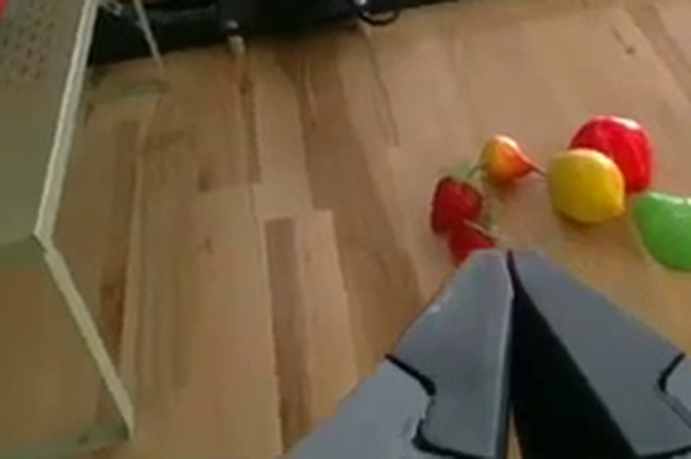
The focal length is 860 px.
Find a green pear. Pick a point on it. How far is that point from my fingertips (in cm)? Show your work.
Where the fingertips would meet: at (518, 277), depth ≈ 10.9 cm
Green pear: at (679, 225), depth ≈ 50.5 cm
Ahead = object depth − fingertip depth = 50.5 − 10.9 = 39.6 cm
Right of the fingertips ≈ 13.4 cm
Down from the fingertips ≈ 3.7 cm
Distance = √(ahead² + right² + down²) = √(39.6² + 13.4² + 3.7²) = 42.0 cm
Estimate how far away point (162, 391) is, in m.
0.466
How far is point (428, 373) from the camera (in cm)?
7.1
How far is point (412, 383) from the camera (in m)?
0.069
